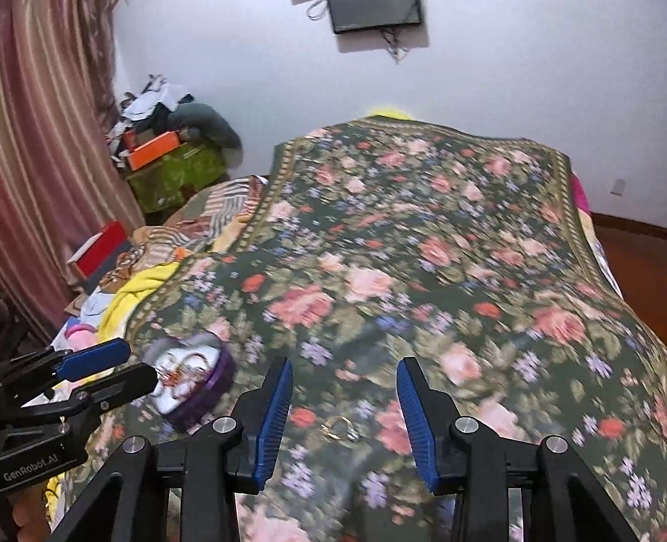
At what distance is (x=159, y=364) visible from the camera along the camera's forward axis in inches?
11.01

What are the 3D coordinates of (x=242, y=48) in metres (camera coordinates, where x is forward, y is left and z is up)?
(1.263, 0.478, 1.169)

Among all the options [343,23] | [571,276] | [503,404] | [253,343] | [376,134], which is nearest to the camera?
[503,404]

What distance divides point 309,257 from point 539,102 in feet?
4.504

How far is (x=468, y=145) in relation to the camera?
648mm

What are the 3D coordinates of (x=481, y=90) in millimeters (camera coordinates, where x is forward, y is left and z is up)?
(1094, -645, 814)

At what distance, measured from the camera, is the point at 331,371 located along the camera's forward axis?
260 millimetres

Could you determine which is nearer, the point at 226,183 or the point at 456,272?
the point at 456,272

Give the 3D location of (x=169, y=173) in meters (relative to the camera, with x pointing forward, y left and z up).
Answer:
(1.371, 0.831, 0.507)

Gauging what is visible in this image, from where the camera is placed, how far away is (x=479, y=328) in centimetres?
24.8

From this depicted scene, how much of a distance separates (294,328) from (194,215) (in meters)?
0.967

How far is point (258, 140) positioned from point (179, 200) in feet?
1.814

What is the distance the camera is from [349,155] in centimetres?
69.3

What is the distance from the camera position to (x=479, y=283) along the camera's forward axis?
1.094 feet

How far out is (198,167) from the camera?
153.6 cm

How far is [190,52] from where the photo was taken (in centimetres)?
131.7

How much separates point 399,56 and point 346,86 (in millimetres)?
294

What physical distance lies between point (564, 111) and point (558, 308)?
1.353 m

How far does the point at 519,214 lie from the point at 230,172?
1.711 m

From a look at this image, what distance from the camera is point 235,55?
1296 millimetres

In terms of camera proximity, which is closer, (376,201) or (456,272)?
(456,272)

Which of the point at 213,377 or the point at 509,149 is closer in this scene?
the point at 213,377

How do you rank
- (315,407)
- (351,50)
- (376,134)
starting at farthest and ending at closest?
(351,50) > (376,134) > (315,407)
